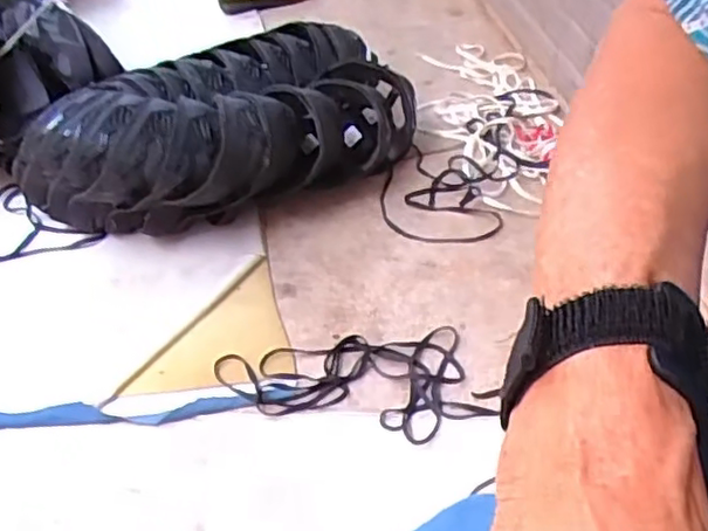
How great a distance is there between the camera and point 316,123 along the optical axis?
3.663 ft

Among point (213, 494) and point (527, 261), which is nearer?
point (213, 494)

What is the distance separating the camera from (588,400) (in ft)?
0.617

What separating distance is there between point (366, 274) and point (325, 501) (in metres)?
0.346

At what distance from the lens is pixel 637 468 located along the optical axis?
0.177m

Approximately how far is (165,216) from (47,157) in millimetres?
178

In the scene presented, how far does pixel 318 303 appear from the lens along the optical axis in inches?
39.10

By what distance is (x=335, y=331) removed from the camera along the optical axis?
3.105 ft

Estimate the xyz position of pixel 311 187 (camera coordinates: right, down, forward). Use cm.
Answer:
(-6.3, -11.7, 112.2)

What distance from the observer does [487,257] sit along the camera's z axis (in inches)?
40.54

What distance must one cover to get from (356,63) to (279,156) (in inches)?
9.89

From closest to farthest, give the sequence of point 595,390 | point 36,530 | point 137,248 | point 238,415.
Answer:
point 595,390 < point 36,530 < point 238,415 < point 137,248

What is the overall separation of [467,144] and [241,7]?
754 mm

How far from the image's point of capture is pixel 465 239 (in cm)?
105.2

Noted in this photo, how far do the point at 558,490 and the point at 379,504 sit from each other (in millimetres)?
618

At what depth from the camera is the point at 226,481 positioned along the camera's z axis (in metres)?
0.783

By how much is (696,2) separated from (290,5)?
62.14 inches

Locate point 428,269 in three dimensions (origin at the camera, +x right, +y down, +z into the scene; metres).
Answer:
(0.103, 0.006, 1.025)

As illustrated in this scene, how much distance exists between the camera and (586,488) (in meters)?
0.178

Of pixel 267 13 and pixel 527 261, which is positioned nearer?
pixel 527 261

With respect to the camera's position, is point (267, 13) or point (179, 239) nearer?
point (179, 239)

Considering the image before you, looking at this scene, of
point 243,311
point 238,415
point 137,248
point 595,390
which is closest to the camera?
point 595,390

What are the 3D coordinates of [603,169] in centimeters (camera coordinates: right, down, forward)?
(8.2, -3.2, 24.5)
